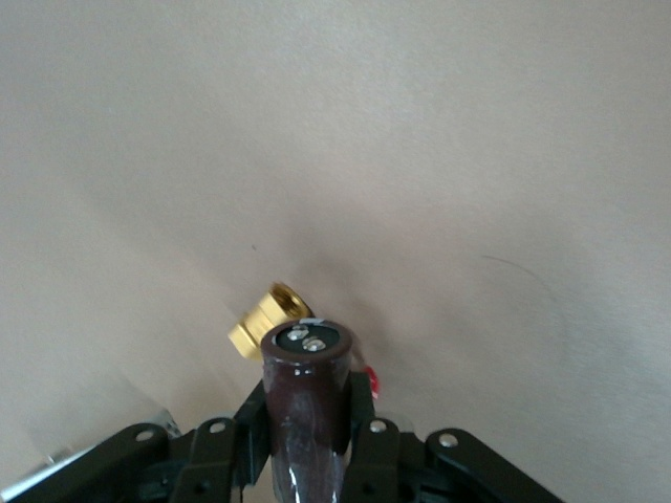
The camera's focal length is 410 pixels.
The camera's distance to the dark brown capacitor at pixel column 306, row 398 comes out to 12 cm.
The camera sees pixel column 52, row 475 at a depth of 9 cm.
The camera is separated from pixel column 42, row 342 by 26 cm.
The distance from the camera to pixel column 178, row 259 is 23 cm.
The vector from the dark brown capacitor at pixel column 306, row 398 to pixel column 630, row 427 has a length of 17 cm.
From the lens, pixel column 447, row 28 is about 18 cm away.
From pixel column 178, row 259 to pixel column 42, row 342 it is 12 cm.
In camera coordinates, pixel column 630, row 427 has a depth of 19 cm.
